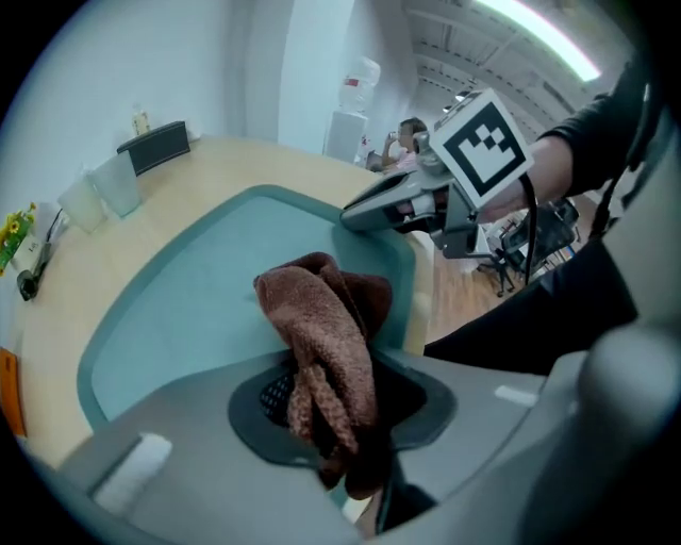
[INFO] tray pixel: column 203, row 288
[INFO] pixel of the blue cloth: blue cloth not found
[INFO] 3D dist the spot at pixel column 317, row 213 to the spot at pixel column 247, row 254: 10.6 cm
